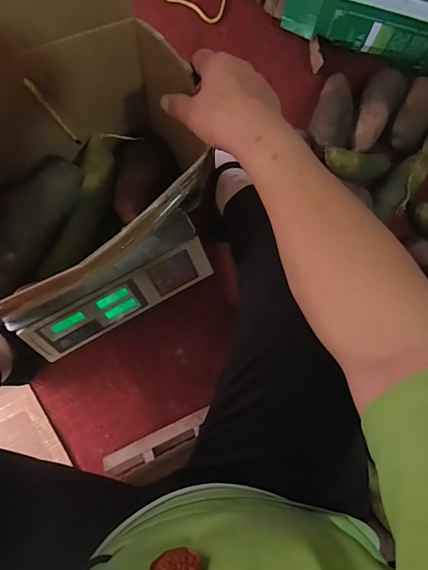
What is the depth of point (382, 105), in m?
0.674
